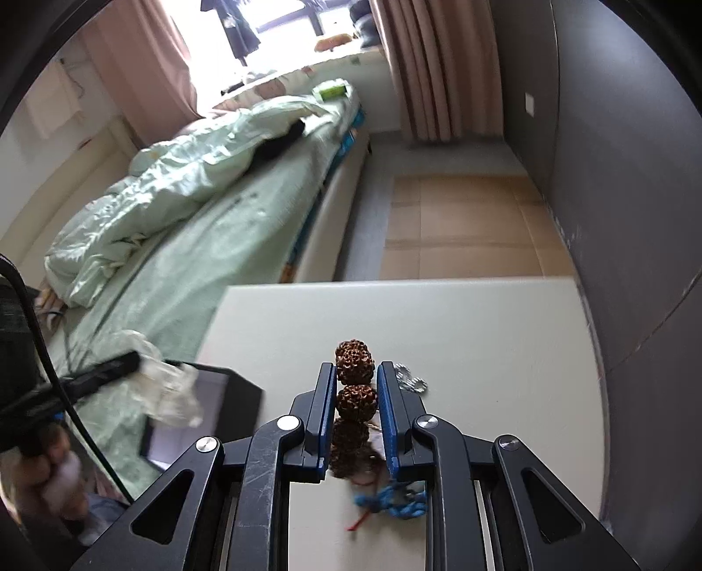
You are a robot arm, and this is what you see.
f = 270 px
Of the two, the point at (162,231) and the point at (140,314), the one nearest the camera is the point at (140,314).
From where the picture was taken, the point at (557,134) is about 0.605m away.
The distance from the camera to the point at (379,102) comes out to 1.252m.
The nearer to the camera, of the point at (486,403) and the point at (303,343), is the point at (486,403).
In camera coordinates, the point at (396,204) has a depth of 1.083m.
